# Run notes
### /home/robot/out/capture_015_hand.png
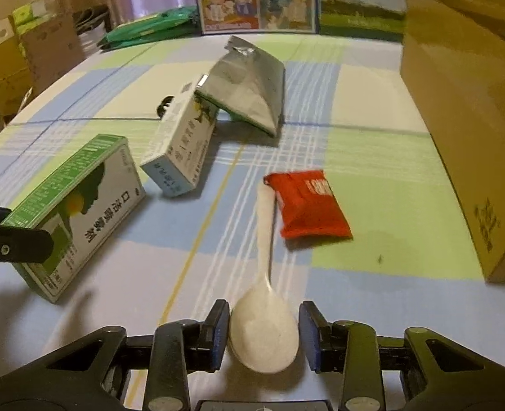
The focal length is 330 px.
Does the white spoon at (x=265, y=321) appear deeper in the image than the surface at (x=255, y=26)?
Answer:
No
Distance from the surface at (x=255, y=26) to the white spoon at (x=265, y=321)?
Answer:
57.5 cm
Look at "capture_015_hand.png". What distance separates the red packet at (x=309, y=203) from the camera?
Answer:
21.7 cm
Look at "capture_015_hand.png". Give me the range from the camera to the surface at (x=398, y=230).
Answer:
21.7 cm
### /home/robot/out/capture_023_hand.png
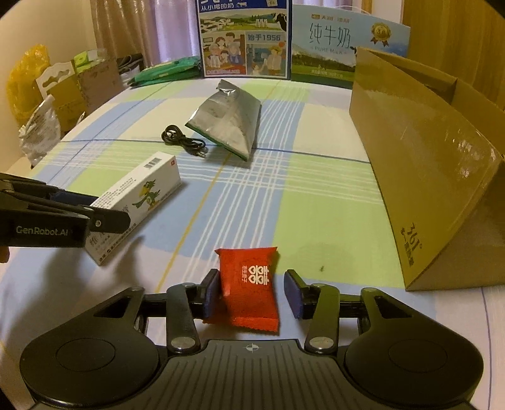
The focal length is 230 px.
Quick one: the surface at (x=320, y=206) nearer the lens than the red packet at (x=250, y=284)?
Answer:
No
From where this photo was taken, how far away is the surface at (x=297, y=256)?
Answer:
18.7 cm
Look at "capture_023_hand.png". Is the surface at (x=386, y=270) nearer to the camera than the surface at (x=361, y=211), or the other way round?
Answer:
The surface at (x=386, y=270)
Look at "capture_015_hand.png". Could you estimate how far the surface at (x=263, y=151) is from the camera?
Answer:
29.8 cm
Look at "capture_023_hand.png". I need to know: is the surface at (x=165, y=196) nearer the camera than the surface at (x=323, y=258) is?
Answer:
No
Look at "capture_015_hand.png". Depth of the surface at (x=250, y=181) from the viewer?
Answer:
26.7 cm
